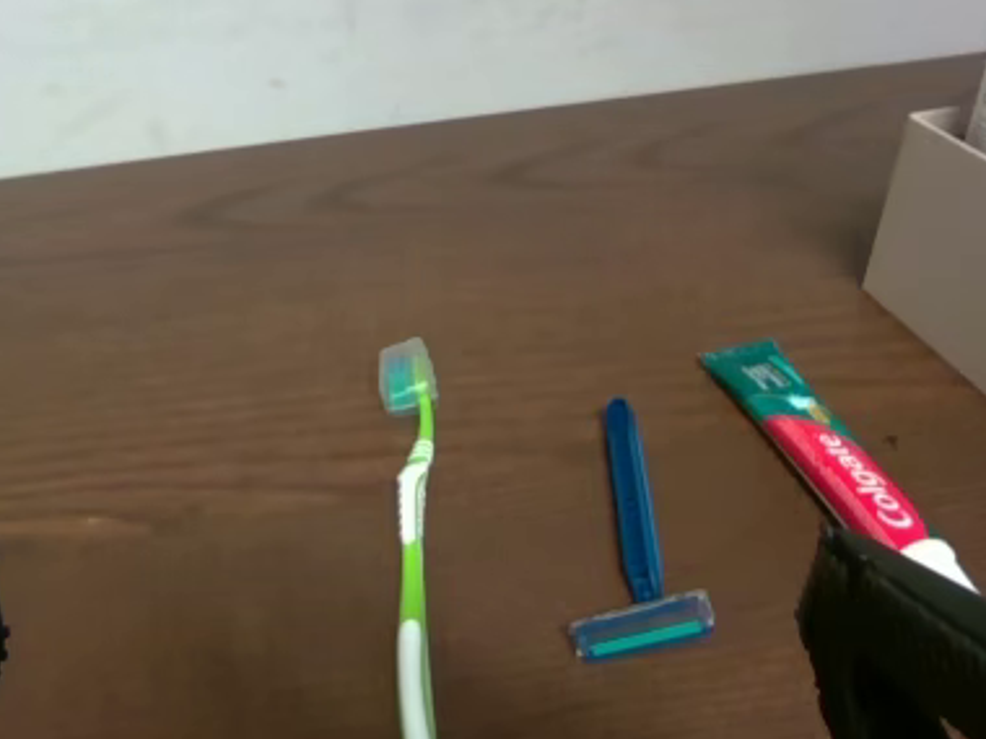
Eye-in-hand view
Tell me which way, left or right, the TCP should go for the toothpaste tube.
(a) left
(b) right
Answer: b
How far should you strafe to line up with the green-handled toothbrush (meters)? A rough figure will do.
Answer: right: 0.01m
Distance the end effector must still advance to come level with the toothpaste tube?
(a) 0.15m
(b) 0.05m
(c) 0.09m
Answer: a
